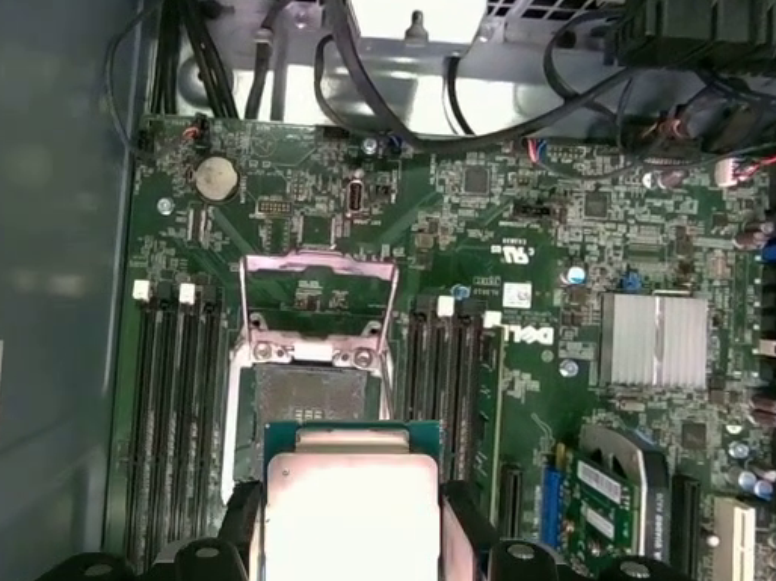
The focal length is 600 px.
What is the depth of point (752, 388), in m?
0.282
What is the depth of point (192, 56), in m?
0.306
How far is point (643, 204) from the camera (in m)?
0.287
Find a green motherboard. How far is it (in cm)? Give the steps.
Location: (524, 261)
Endpoints: (120, 338), (754, 380)
Span in pixels = √((754 − 120)² + (380 − 338)²) = 635 px
Actual span ≈ 30.1 cm
Distance = focal length × actual span / span in pixels = 600 × 30.1 / 635 = 28.4 cm
